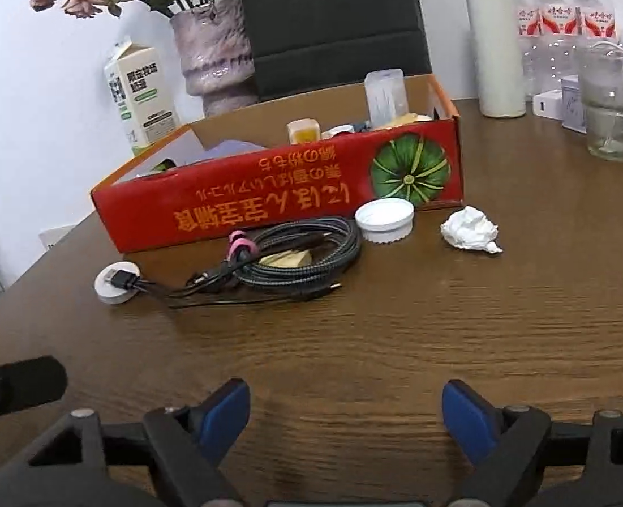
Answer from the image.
1. Tell me which of the spot at pixel (322, 190) and the spot at pixel (383, 350) is more distant from the lens.
the spot at pixel (322, 190)
2. Find the real distance, not the image one, between the spot at pixel (314, 368) and the spot at pixel (504, 201). No need to be exact.
approximately 20 centimeters
3. How far does the spot at pixel (504, 201) lie from the point of view of this shot? No need to be exact.
approximately 30 centimeters
4. Which is the more distant of the spot at pixel (69, 216) and the spot at pixel (253, 378)?
the spot at pixel (69, 216)
5. What's the distance from my viewpoint to the spot at pixel (191, 149)? No need to be exact.
approximately 53 centimeters
6. Quick one: depth of the spot at pixel (314, 368)? No need to be exact.
approximately 20 centimeters
7. The spot at pixel (322, 190) is how far from the spot at pixel (253, 378)? No need to be exact.
approximately 16 centimeters
